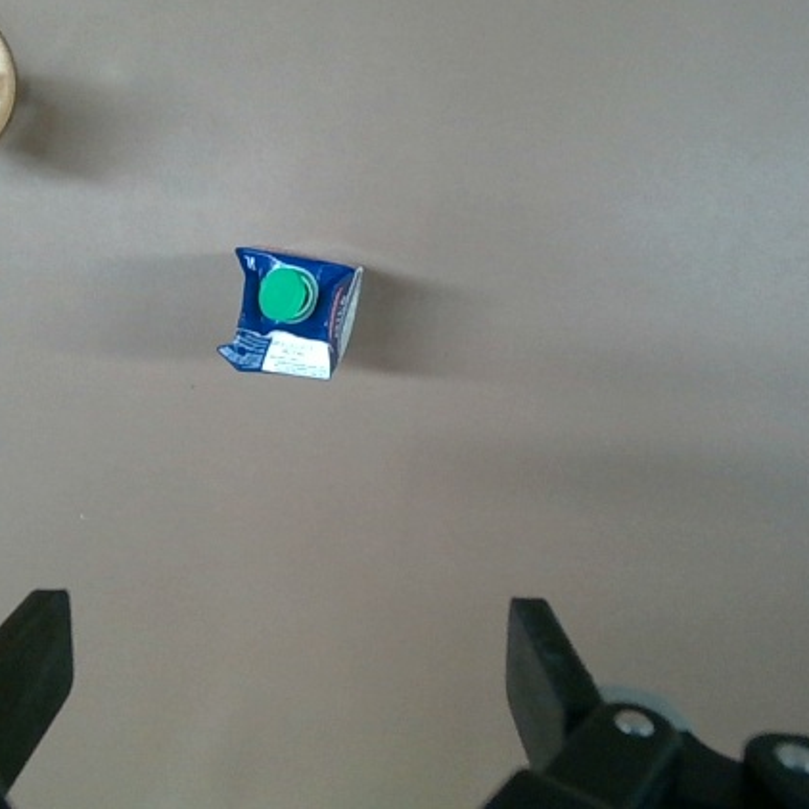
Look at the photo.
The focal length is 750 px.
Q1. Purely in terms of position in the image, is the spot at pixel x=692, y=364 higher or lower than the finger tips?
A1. higher

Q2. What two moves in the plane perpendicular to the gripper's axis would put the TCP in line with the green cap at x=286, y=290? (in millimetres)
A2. left: 19 millimetres, up: 77 millimetres

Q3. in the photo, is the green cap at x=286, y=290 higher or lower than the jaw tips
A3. higher

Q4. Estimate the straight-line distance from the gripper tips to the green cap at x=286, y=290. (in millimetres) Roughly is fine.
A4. 275 millimetres

